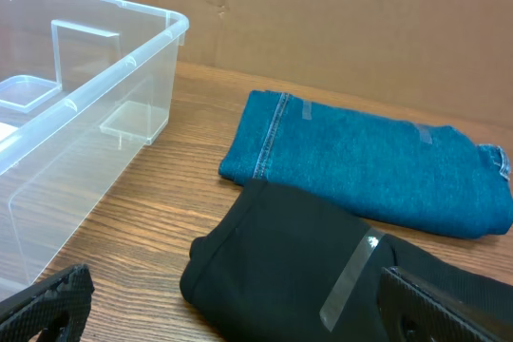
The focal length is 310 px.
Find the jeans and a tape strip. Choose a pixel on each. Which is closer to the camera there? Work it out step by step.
Jeans: at (402, 171), depth ≈ 33.3 cm
Tape strip: at (332, 308), depth ≈ 21.2 cm
Depths: 21.2 < 33.3
Closer: tape strip
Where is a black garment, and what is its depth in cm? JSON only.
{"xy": [269, 260], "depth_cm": 23.4}
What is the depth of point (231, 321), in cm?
20.7
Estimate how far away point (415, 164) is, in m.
0.338
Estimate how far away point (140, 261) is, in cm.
26.2
